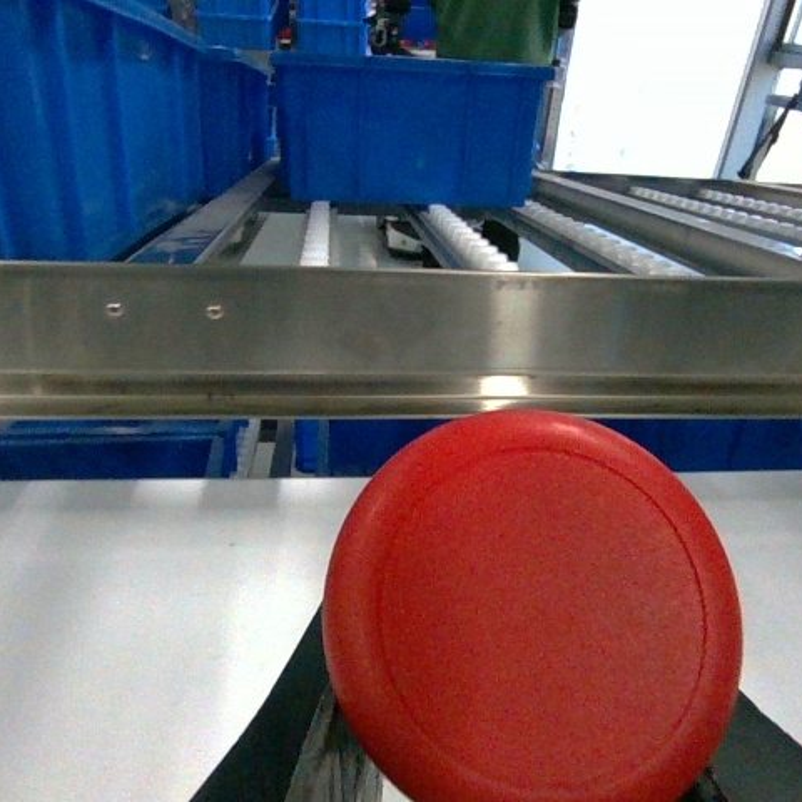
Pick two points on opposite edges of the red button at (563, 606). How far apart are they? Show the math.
Physical size: about 3.9 cm
Edge pixels: (323, 606), (739, 606)
Size in the image = 739 - 323 = 416 px
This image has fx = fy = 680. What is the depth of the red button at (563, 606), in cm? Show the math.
Depth = focal length * physical size / size in the image = 680 * 3.9 / 416 = 6.4 cm
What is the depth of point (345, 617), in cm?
6.2
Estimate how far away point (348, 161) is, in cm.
84.0
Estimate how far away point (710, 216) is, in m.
1.04
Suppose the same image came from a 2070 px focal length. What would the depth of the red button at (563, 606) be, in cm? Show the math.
Depth = focal length * physical size / size in the image = 2070 * 3.9 / 416 = 19.4 cm
